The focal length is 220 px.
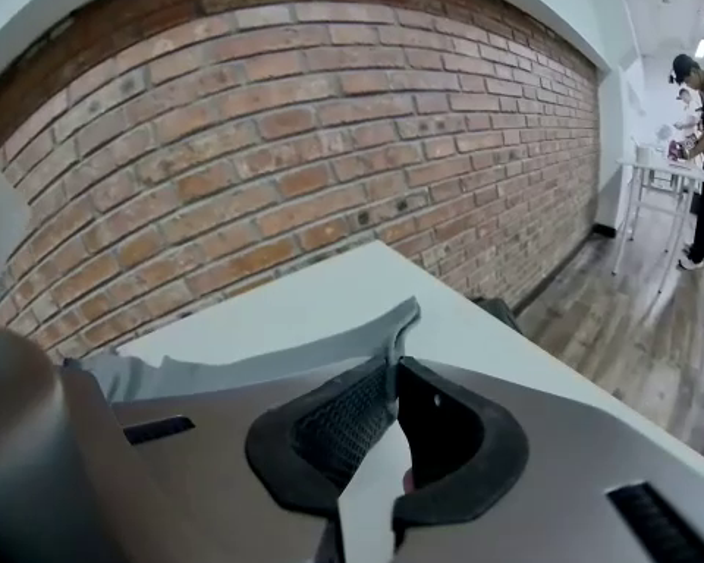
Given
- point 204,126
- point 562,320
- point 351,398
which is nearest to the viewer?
point 351,398

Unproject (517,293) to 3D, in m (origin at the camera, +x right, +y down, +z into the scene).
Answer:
(0.817, 0.084, 0.925)

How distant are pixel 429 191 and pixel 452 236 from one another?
173mm

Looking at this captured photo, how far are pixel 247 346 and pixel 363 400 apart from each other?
229mm

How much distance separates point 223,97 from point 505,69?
85.4 centimetres

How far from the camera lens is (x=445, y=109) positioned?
1.461 feet

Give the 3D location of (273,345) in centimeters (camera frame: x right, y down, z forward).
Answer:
(-9.4, 7.6, 26.3)

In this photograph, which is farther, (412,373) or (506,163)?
(506,163)

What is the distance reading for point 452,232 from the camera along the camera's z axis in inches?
24.11

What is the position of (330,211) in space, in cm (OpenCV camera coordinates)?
(-4.9, -15.0, 47.0)

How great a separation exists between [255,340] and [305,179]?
31.8 centimetres

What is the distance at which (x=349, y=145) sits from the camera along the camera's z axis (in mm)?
422

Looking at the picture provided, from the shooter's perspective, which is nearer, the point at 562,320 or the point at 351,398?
the point at 351,398

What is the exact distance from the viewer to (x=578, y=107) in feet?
2.054

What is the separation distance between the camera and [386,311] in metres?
0.254

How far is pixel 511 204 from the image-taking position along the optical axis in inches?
26.42

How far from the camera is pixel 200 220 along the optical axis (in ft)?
1.278

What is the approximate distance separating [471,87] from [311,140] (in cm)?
50.6

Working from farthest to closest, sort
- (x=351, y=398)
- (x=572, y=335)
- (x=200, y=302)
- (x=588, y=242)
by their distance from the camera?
(x=588, y=242) > (x=572, y=335) > (x=200, y=302) > (x=351, y=398)

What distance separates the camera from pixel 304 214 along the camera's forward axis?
454 millimetres

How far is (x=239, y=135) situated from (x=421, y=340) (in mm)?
454

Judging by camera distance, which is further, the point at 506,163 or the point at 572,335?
the point at 572,335

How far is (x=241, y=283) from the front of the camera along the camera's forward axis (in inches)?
18.36
